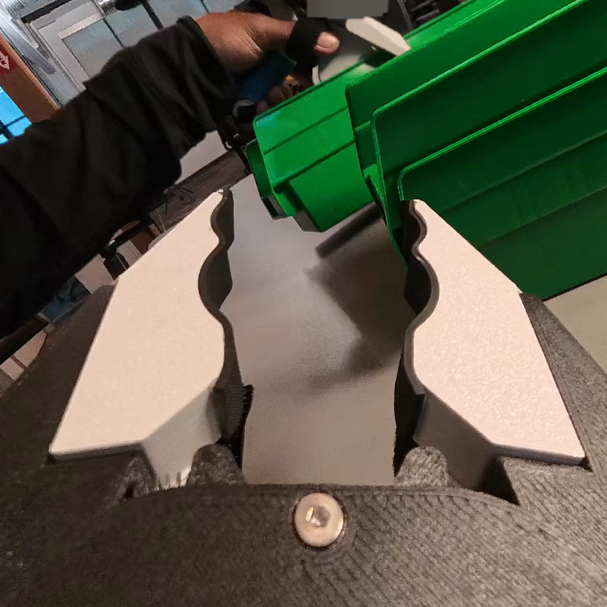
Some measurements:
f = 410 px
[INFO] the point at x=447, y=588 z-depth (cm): 5
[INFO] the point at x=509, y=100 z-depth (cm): 14
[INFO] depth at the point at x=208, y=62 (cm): 30
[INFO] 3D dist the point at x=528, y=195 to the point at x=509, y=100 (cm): 4
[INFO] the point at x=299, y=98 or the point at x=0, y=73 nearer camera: point at x=299, y=98
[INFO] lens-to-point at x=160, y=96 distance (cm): 30
